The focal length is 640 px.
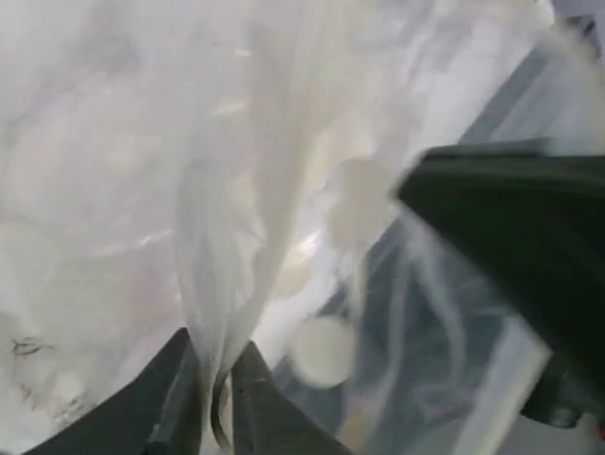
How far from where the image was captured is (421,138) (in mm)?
451

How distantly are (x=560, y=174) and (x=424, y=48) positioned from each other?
322 mm

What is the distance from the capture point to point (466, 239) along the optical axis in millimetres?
163

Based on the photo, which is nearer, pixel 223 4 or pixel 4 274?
pixel 4 274

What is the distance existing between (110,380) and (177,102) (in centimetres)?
13.8

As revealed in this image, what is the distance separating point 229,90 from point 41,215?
4.57 inches

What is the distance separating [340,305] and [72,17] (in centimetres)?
22.9

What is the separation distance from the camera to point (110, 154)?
0.285 metres

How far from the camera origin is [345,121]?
1.301 feet

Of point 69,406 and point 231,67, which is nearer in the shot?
point 69,406

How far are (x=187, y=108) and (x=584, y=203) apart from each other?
8.40 inches

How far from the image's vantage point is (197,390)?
0.426 ft

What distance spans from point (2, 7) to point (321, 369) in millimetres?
265

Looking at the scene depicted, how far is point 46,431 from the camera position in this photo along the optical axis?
0.276 meters

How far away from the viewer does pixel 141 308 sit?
1.002 feet

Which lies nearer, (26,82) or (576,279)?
(576,279)

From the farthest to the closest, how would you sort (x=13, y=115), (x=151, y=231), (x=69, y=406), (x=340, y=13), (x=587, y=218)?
(x=340, y=13) → (x=151, y=231) → (x=69, y=406) → (x=13, y=115) → (x=587, y=218)

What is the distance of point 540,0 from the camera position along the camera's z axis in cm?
54.5

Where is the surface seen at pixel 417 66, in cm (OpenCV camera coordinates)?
(7.5, -10.6, 44.1)

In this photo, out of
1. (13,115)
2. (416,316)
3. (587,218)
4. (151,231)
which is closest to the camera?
(587,218)

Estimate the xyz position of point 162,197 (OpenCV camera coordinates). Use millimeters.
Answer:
(-68, -15, 307)

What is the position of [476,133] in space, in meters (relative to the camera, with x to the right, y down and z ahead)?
(0.129, -0.069, 0.498)

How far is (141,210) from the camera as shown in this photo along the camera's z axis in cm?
30.0
